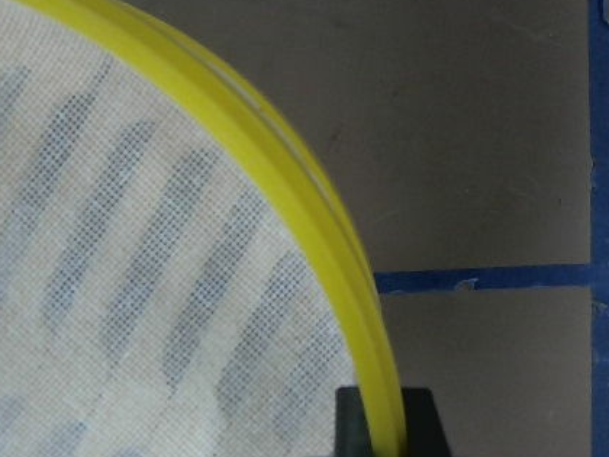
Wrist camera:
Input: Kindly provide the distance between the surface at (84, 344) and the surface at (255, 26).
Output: roughly 168 millimetres
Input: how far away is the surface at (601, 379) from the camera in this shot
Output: The depth is 301 millimetres.
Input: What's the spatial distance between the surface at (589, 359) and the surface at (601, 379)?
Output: Around 11 millimetres.
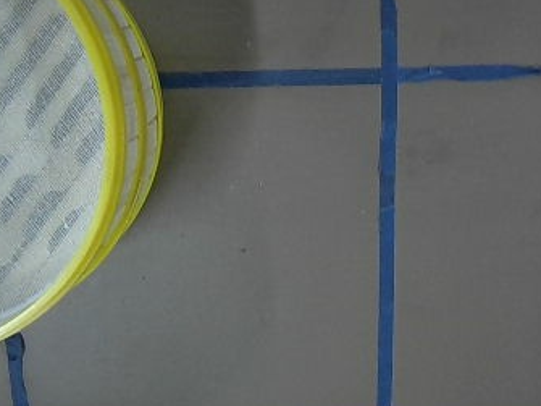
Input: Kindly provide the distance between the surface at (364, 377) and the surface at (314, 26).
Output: roughly 235 millimetres
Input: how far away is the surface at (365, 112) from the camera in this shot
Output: The depth is 465 millimetres.
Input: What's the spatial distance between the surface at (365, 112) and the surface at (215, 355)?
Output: Around 189 millimetres.
